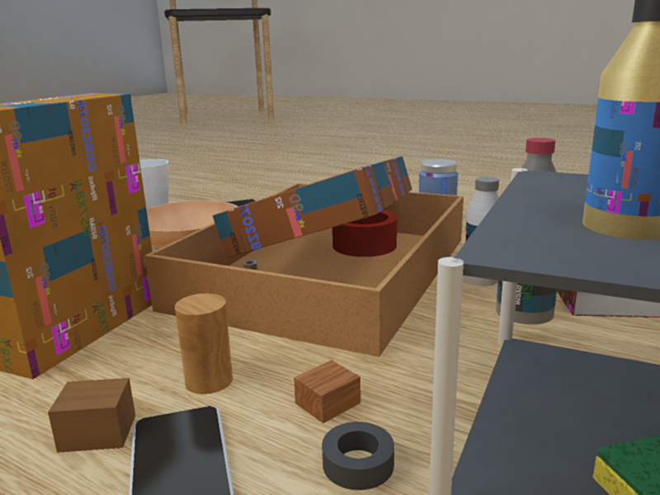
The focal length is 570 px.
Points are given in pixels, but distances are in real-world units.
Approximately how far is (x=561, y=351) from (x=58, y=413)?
1.545 ft

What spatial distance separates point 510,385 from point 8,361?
1.624ft

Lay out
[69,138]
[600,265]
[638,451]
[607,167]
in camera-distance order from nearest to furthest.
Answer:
1. [600,265]
2. [607,167]
3. [638,451]
4. [69,138]

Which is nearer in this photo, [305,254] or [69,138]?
[69,138]

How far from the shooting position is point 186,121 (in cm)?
248.0

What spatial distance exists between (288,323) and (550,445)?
295 millimetres

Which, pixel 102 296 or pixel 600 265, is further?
pixel 102 296

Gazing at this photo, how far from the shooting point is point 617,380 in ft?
1.749

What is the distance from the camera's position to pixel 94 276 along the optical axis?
63.7cm

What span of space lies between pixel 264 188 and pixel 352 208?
0.699 metres

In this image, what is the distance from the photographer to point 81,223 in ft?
2.006

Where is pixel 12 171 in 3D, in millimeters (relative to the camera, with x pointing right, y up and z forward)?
(-293, 71, 529)

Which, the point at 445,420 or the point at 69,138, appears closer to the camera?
the point at 445,420

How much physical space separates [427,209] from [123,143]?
492 millimetres

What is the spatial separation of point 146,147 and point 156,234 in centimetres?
115.1

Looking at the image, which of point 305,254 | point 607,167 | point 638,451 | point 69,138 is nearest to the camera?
point 607,167

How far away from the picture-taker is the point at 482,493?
0.405 metres

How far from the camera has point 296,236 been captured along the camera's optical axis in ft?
2.222

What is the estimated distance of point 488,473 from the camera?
0.424 metres

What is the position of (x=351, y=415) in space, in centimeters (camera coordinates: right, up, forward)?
(1.9, -14.8, 50.6)

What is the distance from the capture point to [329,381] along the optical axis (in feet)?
1.663

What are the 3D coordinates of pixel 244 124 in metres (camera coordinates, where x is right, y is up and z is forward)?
(-0.361, 0.522, 2.424)

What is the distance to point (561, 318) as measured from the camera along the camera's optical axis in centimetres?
66.9
